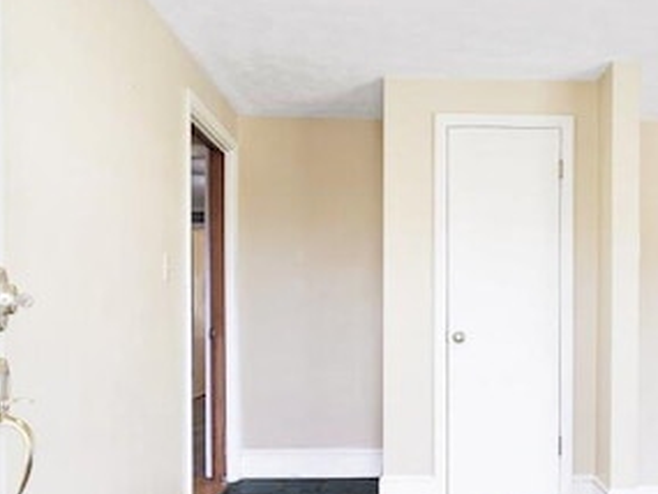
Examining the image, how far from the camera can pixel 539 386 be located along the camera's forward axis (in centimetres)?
331

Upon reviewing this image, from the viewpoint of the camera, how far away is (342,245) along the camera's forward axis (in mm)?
4253

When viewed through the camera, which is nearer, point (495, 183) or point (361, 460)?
point (495, 183)

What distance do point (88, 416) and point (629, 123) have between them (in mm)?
2679

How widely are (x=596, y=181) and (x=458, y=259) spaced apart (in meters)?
0.84

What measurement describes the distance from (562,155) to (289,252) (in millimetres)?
1801

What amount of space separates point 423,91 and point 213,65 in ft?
3.49

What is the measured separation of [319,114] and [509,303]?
172 cm

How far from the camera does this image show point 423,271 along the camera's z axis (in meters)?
3.41

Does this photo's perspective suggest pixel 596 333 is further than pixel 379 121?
No

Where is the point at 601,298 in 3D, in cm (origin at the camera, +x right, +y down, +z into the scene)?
(140, 26, 315)

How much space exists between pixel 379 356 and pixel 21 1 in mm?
2796

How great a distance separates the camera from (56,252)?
6.87 ft

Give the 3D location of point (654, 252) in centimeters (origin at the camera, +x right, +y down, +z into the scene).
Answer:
(203, 3, 379)

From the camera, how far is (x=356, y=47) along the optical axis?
10.4 feet

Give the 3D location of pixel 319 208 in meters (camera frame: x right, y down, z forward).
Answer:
(-0.03, -0.23, 4.28)

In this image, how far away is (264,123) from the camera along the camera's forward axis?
4.36m

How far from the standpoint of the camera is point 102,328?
2.37m

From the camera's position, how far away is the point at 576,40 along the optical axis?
2.93m

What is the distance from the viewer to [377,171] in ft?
14.0

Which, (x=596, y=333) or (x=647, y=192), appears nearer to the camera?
(x=596, y=333)
